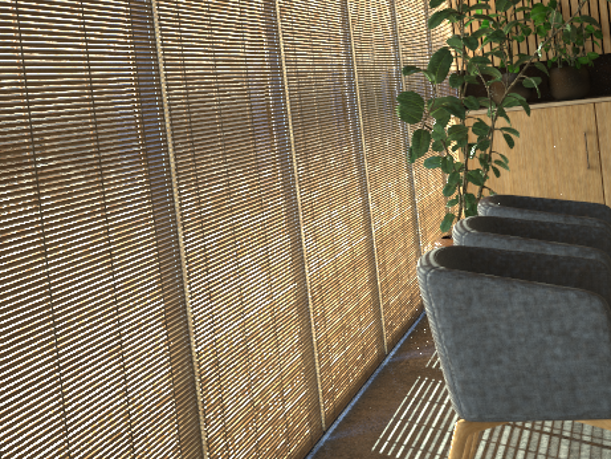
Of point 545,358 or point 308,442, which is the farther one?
point 308,442

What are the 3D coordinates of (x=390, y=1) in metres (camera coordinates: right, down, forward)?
(0.57, -1.52, 7.77)

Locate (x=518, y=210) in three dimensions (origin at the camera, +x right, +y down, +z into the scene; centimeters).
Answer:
(100, -9, 556)

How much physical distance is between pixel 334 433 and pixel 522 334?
184 cm

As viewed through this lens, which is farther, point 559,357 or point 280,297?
point 280,297

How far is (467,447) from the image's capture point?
4.46 meters

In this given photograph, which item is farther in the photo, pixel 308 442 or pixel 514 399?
pixel 308 442

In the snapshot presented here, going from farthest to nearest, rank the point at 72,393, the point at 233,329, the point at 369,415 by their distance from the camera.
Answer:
the point at 369,415, the point at 233,329, the point at 72,393

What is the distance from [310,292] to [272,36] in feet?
3.80

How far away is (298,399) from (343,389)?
0.79m

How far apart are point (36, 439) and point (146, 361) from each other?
2.28 ft

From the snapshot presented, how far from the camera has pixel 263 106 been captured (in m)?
5.16

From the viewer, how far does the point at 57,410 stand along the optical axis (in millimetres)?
2953

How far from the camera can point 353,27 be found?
6.61 meters

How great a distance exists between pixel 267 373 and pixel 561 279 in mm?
1174

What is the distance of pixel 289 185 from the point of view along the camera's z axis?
511 centimetres

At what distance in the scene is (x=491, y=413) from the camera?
12.8 feet

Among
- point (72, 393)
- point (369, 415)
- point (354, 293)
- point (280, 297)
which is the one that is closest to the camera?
point (72, 393)

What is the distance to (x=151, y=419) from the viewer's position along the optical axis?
3509 mm

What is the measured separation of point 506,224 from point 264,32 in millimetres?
1367

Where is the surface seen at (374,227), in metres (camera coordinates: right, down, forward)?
(0.39, -0.01, 6.71)

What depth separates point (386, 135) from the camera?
727 centimetres

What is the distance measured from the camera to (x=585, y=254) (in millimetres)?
4570
